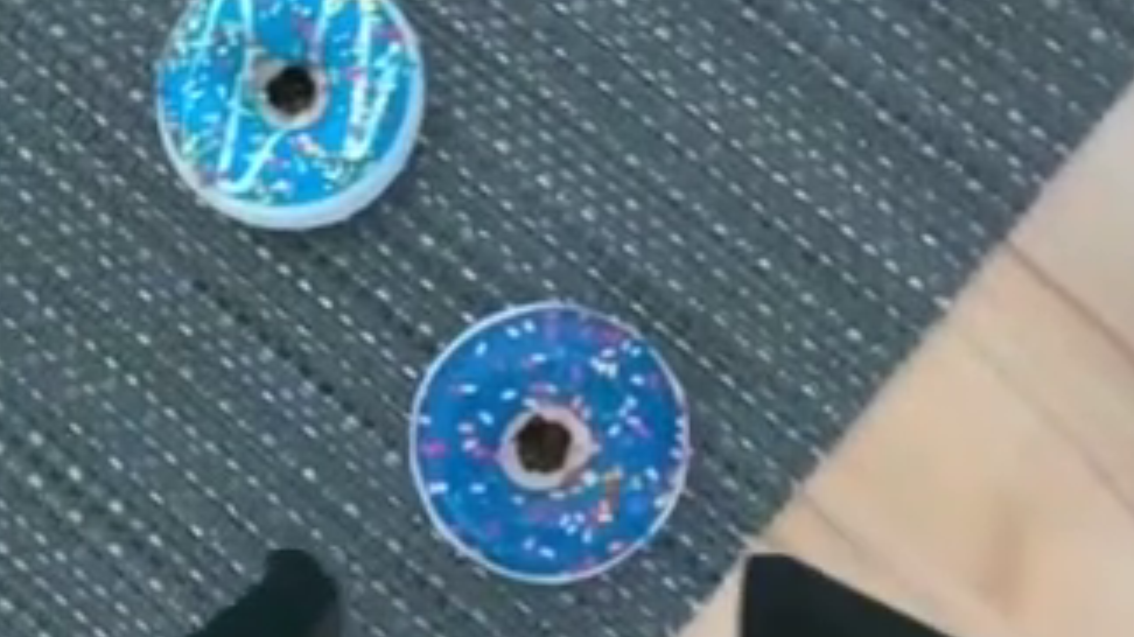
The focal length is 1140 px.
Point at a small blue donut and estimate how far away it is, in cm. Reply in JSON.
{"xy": [295, 57], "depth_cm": 20.2}
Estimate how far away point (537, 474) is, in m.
0.198
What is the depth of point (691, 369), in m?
0.210
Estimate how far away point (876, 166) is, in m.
0.209
